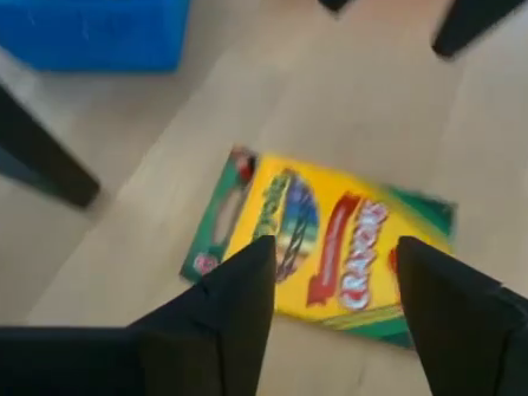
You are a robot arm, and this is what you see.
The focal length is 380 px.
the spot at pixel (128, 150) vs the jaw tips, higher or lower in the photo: higher
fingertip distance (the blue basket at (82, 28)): 0.17 meters
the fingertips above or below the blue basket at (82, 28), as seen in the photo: below
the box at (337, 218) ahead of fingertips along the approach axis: 0.07 meters
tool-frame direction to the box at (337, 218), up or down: down
